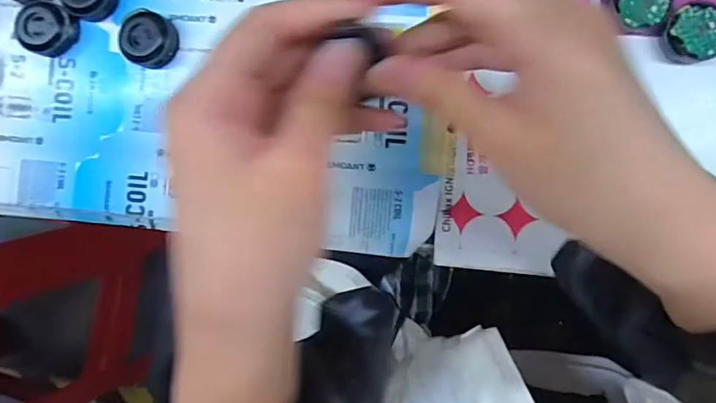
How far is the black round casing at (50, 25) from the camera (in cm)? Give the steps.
Opposite edges: (13, 29), (80, 29)
True size ~ 3.7 cm
Size in the image = 80 - 13 = 67 px
Focal length ~ 490 px
Distance = focal length * true size / size in the image = 490 * 3.7 / 67 = 27.1 cm
